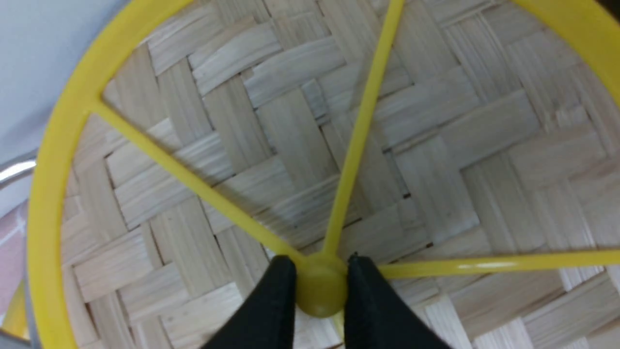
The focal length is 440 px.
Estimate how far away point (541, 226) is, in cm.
11.4
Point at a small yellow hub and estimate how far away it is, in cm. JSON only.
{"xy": [321, 272], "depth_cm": 10.7}
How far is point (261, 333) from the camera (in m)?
0.078
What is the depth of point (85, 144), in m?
0.130
